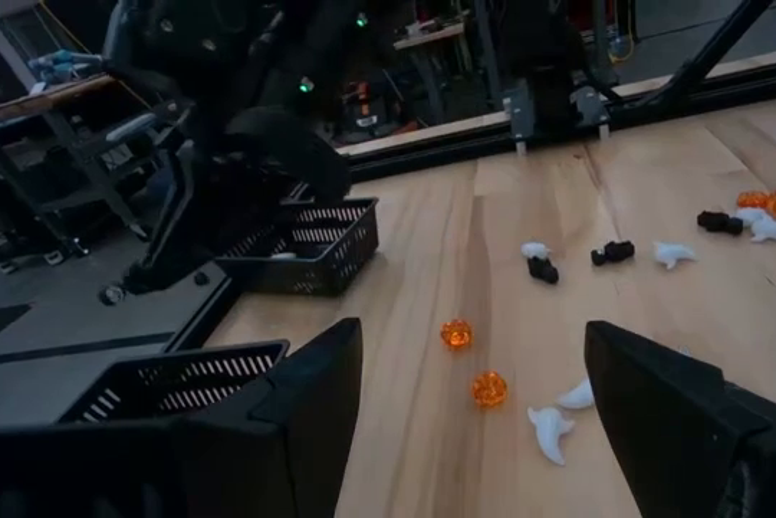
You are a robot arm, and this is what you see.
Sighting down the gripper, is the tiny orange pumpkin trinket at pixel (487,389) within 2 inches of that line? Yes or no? No.
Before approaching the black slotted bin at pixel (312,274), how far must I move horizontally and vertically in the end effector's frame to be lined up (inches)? 5.6 inches left, 3.9 inches down.
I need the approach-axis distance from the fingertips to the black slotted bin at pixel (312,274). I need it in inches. 11.8 inches.
